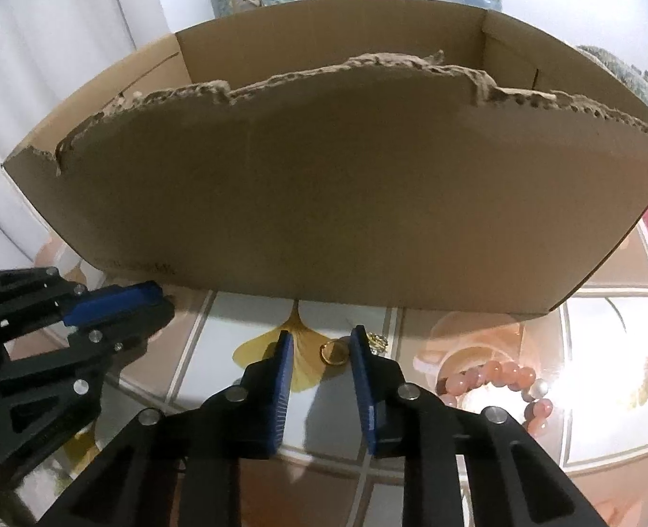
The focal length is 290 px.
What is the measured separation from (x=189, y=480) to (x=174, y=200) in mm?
85

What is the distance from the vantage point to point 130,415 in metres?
0.116

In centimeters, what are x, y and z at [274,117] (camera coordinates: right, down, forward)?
(-1.1, -3.3, 6.1)

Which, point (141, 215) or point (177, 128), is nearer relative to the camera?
point (177, 128)

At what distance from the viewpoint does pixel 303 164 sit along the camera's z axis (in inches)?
2.85

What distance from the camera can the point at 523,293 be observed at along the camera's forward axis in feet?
0.368

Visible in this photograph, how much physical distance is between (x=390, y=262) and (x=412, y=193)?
36mm

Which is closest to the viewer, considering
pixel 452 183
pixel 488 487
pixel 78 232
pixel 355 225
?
pixel 488 487

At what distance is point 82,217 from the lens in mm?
106

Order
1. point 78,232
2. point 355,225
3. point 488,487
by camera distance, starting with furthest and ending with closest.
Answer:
1. point 78,232
2. point 355,225
3. point 488,487

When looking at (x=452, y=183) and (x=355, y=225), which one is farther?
(x=355, y=225)

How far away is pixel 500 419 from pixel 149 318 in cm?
14.9

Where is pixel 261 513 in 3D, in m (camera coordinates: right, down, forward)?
(-0.026, 0.107, 0.089)

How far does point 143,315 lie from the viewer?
12.3 centimetres

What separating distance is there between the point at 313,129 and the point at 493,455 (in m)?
0.089

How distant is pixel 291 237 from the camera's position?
10.1cm

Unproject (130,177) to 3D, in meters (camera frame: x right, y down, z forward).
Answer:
(-0.066, -0.030, 0.082)

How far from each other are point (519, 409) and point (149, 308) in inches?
7.35

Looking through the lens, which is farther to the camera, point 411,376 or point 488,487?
point 411,376

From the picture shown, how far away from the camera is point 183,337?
14.1 centimetres

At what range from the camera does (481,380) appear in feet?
0.373

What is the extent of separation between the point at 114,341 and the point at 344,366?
0.345 feet

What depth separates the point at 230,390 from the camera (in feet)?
0.259
